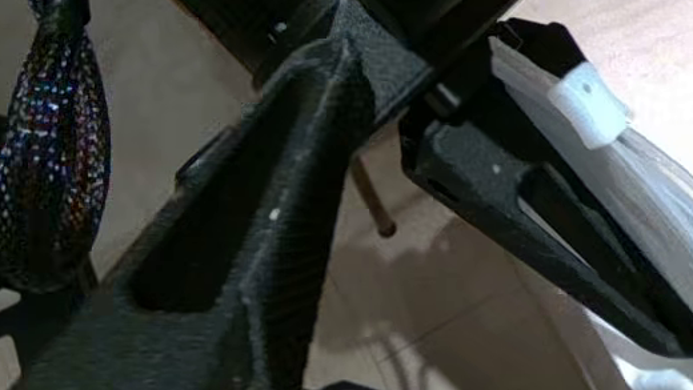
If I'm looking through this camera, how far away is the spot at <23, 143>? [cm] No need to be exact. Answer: approx. 15 cm
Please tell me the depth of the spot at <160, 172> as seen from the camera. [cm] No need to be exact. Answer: approx. 131 cm
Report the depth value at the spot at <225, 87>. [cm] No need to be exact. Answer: approx. 134 cm
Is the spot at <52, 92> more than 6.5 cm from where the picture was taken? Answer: yep
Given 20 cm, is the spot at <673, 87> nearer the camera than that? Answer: nope
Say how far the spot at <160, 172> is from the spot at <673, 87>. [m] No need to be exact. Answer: approx. 1.08 m
